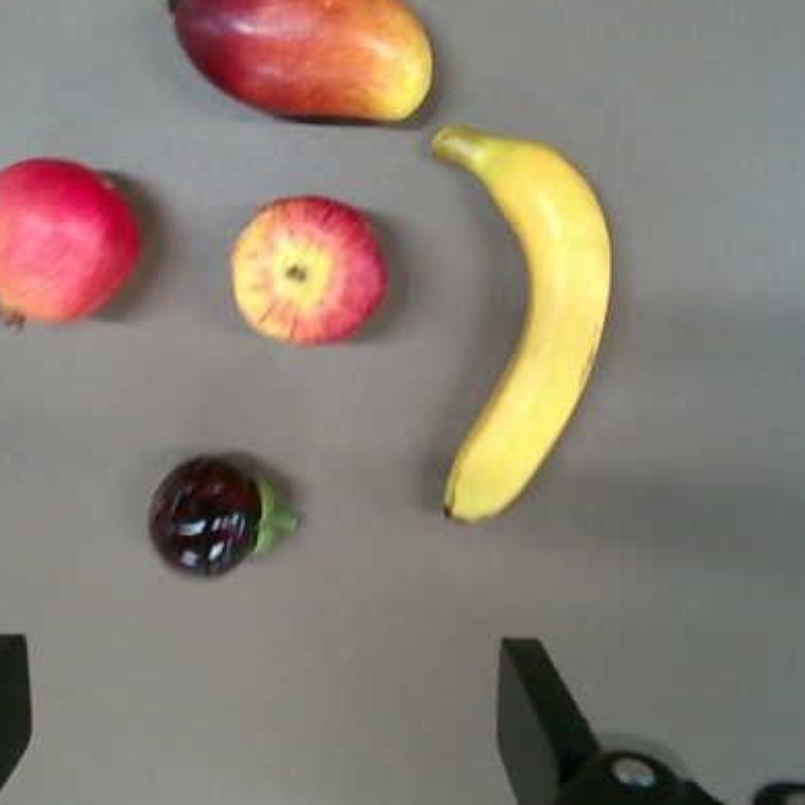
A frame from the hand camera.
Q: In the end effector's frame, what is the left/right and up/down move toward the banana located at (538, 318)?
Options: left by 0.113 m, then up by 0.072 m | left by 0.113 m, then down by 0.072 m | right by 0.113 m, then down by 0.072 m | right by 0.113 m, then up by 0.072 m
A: right by 0.113 m, then up by 0.072 m
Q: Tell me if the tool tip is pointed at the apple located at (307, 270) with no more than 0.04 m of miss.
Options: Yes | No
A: No
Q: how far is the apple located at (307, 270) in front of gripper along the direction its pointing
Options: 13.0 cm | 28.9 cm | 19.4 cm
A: 19.4 cm
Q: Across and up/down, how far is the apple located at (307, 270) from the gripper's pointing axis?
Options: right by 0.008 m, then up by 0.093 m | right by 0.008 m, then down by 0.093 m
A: right by 0.008 m, then up by 0.093 m
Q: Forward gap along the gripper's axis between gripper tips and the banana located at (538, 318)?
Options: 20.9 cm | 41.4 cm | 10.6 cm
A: 20.9 cm
